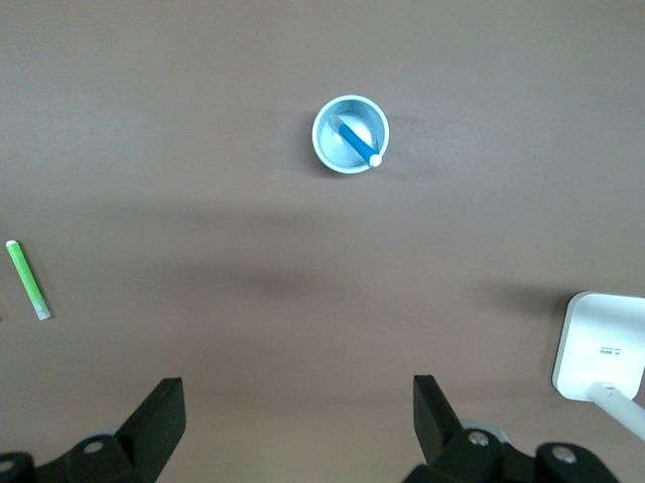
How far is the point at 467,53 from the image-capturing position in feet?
1.699

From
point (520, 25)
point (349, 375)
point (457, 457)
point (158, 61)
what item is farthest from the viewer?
point (349, 375)

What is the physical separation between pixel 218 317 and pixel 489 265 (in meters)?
0.418

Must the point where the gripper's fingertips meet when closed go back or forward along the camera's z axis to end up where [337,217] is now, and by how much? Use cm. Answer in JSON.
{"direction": "forward", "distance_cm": 40.5}

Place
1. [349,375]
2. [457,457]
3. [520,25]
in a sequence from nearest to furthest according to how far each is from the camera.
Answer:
1. [457,457]
2. [520,25]
3. [349,375]

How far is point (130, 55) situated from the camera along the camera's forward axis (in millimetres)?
543

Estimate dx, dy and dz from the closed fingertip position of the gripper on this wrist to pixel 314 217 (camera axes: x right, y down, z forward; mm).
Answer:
(-4, -97, 407)

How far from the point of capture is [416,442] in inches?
24.77

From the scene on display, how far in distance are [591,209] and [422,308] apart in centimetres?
27.5

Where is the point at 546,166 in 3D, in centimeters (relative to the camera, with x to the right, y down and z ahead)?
(30.9, -10.7, 53.9)

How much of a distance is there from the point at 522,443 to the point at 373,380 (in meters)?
0.262

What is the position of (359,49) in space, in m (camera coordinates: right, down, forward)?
(0.046, -0.262, 0.524)

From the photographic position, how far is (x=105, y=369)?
0.637m

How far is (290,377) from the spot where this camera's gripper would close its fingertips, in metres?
0.484

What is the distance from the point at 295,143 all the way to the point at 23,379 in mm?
603

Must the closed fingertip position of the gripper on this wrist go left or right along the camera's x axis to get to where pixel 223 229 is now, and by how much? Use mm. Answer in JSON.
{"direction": "left", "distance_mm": 141}

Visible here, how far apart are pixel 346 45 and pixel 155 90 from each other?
0.274 meters

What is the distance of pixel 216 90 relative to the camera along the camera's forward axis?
544 mm

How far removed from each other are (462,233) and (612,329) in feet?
0.857

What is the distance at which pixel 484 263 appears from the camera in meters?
0.569

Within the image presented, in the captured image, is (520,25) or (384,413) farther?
(384,413)

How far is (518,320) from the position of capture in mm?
582

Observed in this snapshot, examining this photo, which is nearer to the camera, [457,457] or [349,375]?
[457,457]

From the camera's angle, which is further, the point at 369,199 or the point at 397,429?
the point at 397,429

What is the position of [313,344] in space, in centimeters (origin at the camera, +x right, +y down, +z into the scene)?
(-1.7, 15.8, 60.8)

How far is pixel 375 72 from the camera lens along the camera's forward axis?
529 millimetres

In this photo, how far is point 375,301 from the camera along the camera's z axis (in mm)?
589
